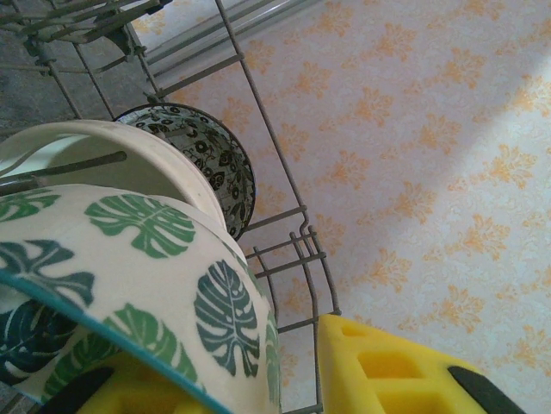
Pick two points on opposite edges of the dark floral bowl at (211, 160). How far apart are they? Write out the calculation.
Physical size: about 9.7 cm
Edge pixels: (151, 103), (254, 206)
Size in the image = sqrt((254 - 151)^2 + (206 - 103)^2) = 146 px
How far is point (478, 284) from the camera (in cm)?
41.6
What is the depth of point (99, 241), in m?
0.062
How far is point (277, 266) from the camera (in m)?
0.474
